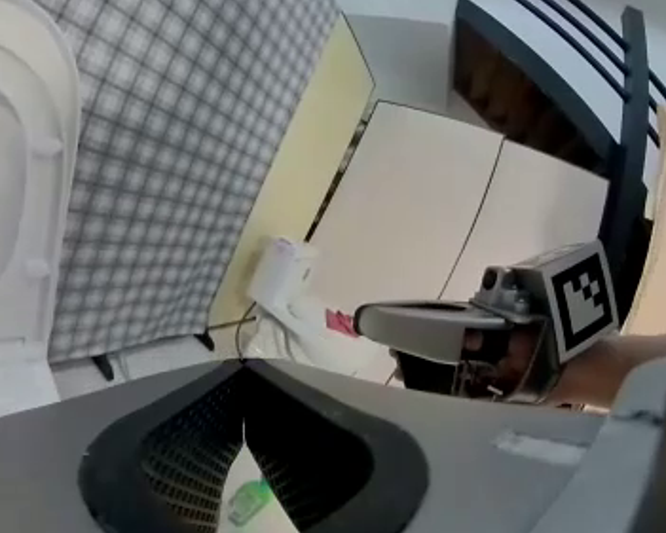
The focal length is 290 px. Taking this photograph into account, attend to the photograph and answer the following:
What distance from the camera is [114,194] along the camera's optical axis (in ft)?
1.860

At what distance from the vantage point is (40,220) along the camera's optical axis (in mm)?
256

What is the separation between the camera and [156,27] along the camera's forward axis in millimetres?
423

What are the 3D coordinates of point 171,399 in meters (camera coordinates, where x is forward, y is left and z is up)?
(0.072, 0.043, -0.040)

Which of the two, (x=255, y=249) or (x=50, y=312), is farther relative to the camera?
(x=255, y=249)

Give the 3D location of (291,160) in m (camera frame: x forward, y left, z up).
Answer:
(1.247, 0.173, 0.482)

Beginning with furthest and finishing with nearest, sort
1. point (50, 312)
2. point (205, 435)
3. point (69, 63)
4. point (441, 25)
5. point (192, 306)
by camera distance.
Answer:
point (441, 25)
point (192, 306)
point (50, 312)
point (69, 63)
point (205, 435)

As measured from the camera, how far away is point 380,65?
2.145 m

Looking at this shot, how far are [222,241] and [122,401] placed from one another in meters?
1.117

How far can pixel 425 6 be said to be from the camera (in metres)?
1.593

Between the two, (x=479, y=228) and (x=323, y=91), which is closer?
(x=323, y=91)

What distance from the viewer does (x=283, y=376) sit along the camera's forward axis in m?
0.098

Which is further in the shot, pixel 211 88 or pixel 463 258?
pixel 463 258

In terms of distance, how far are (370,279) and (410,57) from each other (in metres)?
1.740

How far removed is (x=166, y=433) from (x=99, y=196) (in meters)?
0.733

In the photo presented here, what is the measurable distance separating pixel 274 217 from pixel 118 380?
0.977 metres

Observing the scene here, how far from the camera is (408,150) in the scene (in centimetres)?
175.1

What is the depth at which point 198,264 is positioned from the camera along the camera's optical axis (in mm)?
1036

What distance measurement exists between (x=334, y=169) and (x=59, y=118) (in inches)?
62.29

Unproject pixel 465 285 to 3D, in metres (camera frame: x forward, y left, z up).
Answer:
(1.684, -0.746, -0.119)

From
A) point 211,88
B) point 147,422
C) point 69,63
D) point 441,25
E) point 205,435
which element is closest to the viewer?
point 147,422

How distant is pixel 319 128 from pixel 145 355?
1.322 meters

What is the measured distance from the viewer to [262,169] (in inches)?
43.10
